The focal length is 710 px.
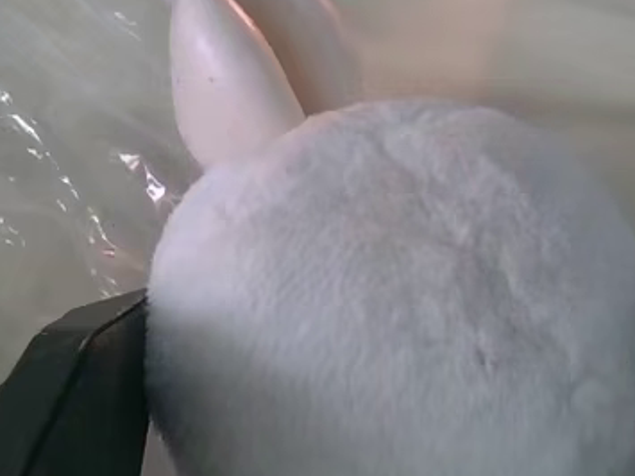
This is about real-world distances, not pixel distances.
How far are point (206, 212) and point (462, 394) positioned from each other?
0.039m

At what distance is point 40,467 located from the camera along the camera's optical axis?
61 mm

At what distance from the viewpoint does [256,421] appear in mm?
76

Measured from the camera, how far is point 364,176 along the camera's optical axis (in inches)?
3.42

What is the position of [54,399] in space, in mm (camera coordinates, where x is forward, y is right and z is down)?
(67, -25, 16)

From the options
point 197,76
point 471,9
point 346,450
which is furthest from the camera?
point 471,9

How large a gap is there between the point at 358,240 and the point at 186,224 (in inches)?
0.91

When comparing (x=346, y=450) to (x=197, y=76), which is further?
(x=197, y=76)

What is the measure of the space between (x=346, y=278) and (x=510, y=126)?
0.034 meters

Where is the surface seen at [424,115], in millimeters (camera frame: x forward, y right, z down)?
(93, 14, -16)

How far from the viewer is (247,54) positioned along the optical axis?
0.099m

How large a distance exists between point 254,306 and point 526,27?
0.170 m

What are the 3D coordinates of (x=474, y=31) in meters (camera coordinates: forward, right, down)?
(0.210, 0.047, -0.062)

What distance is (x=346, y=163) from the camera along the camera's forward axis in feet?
0.289

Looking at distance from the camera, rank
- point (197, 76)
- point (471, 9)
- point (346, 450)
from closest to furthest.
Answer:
point (346, 450)
point (197, 76)
point (471, 9)

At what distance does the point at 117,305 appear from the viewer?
0.088m

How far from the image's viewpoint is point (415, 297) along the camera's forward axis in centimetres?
7.7

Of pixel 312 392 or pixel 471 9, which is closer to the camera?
pixel 312 392

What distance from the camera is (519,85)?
0.196 m

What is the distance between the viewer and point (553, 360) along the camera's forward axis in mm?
76

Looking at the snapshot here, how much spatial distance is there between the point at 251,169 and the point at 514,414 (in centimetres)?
4.4
